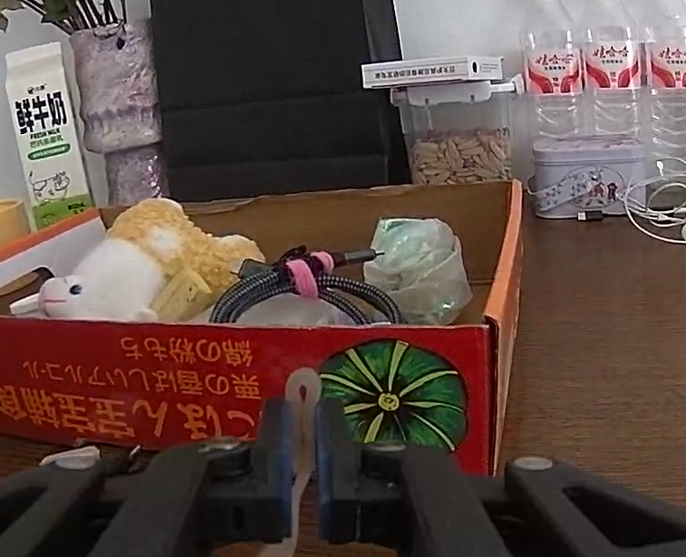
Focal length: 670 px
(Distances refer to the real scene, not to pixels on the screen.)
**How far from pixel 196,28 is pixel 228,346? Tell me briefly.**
The Euclidean distance from pixel 228,346 to pixel 196,28 measures 20.8 inches.

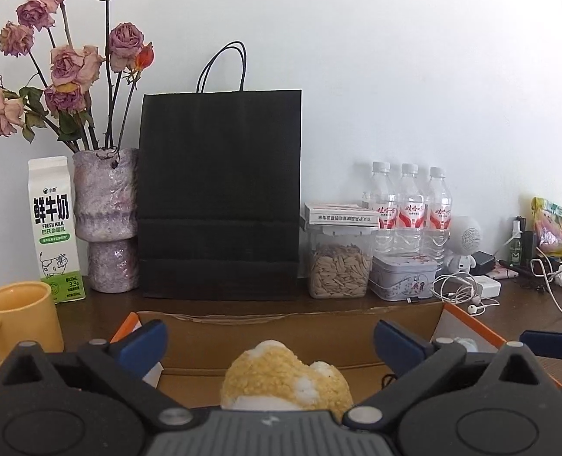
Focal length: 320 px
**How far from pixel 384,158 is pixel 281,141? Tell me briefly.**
The Euclidean distance from pixel 281,141 to pixel 384,158 measures 9.5 inches.

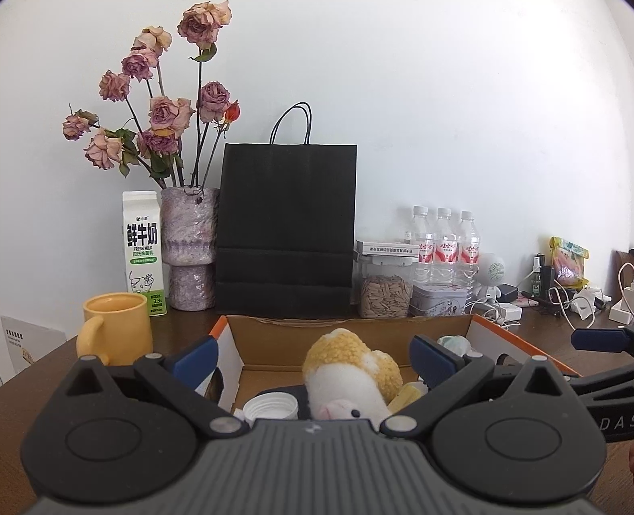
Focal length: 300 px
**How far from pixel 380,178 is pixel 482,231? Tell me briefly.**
The Euclidean distance from pixel 482,231 to pixel 380,178 measures 11.7 inches.

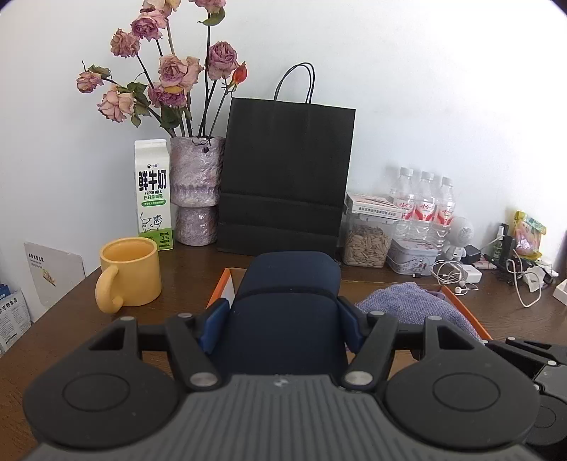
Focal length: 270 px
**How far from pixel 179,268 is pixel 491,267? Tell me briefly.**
The Euclidean distance from pixel 491,267 to pixel 179,268 measures 32.6 inches.

